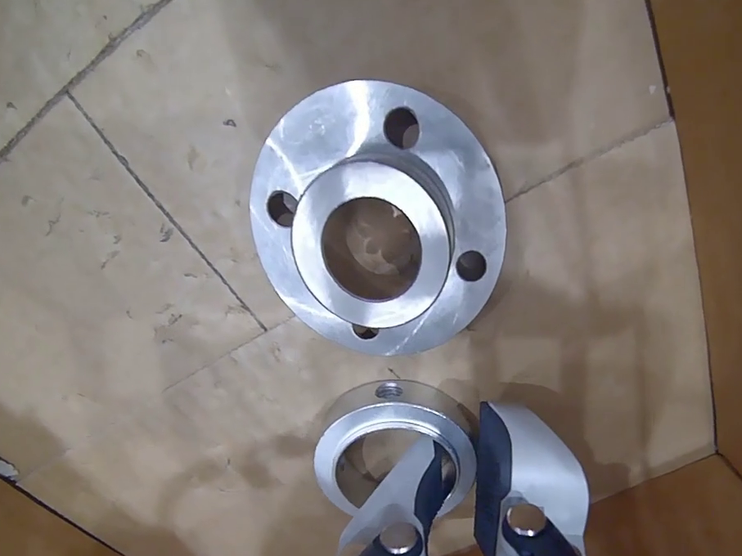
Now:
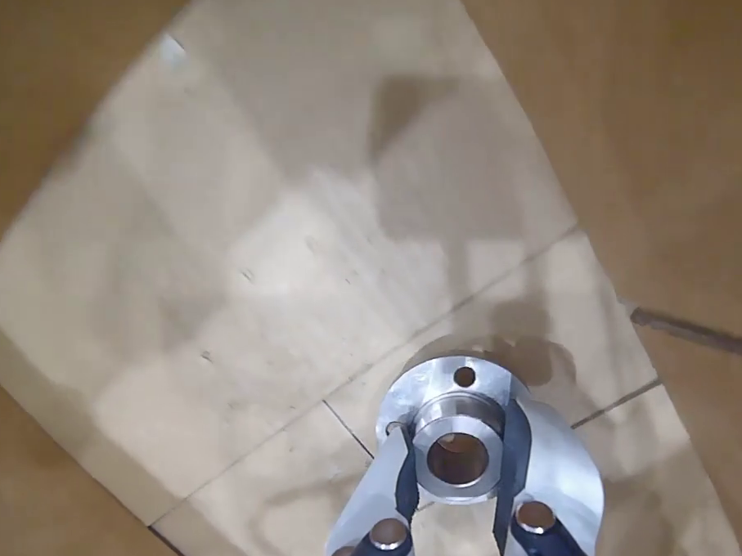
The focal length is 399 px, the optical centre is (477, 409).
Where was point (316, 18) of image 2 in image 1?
out of view
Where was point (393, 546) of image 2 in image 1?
on the gripper
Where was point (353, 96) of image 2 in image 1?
out of view
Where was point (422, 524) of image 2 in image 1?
[277, 361]
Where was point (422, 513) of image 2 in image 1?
[275, 342]
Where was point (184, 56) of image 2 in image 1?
out of view
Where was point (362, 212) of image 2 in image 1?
out of view
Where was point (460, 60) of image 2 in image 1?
out of view
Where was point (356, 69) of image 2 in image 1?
out of view
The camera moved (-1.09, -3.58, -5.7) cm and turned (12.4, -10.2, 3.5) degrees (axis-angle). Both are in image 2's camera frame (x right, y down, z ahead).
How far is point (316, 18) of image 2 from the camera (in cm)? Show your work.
Same point in image 1: out of view, so can't triangulate
Estimated depth ~ 10.4 cm
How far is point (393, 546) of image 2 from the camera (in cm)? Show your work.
Same point in image 1: it moves with the camera, so can't triangulate
Estimated depth ~ 8.2 cm
